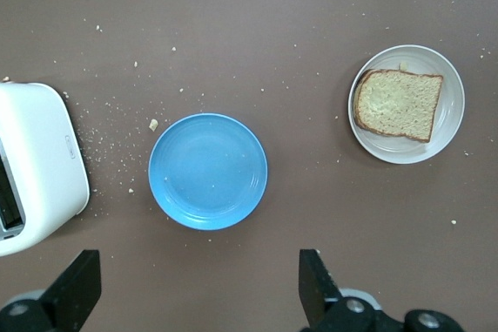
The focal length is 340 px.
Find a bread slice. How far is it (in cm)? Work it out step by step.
Location: (394, 101)
Edges: (354, 95), (435, 109)
Size in pixels = sqrt((435 - 354)**2 + (109 - 95)**2) = 82 px
Real size ~ 13.7 cm
Distance = focal length * real size / size in pixels = 340 * 13.7 / 82 = 56.8 cm
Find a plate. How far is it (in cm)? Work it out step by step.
Location: (421, 59)
Edges: (406, 45), (406, 163)
Size in pixels = 163 - 45 = 118 px
Real size ~ 19.7 cm
Distance = focal length * real size / size in pixels = 340 * 19.7 / 118 = 56.8 cm
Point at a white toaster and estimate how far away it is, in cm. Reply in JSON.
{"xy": [13, 130], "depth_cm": 41.4}
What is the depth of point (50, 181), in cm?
45.2
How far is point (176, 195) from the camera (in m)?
0.580
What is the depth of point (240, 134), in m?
0.566
